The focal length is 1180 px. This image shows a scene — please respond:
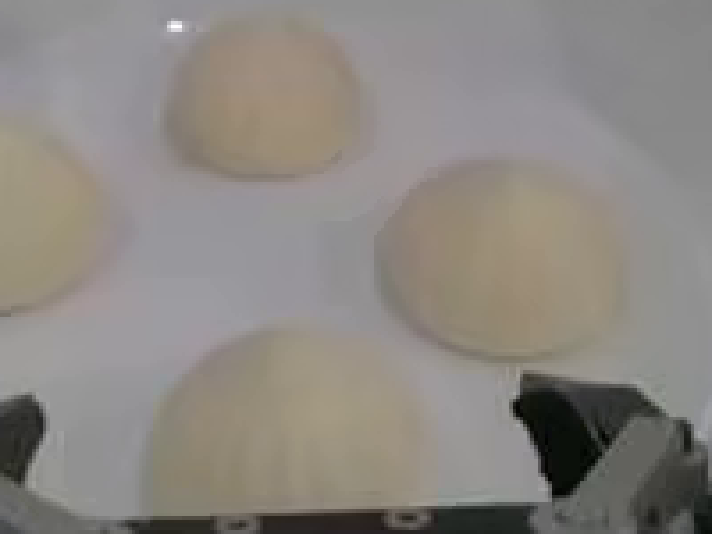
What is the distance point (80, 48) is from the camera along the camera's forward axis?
511 millimetres

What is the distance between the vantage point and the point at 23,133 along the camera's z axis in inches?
16.92

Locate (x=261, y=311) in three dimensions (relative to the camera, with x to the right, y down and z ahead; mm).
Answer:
(-34, 15, 417)

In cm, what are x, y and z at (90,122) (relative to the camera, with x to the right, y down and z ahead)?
(-11.3, -6.1, 49.0)

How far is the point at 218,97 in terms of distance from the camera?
1.626 ft

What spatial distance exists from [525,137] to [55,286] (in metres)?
0.20

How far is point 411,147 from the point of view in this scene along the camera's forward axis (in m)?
0.50

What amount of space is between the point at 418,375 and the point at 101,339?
4.18 inches

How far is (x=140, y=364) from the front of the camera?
390 millimetres

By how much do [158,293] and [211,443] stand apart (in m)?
0.09

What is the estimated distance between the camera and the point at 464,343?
410mm

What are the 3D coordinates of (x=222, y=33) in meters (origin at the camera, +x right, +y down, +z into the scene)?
(-0.060, -0.103, 0.514)

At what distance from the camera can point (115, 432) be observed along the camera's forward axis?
1.196 ft

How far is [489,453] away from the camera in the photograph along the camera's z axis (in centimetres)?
37.7

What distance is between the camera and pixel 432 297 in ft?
1.37
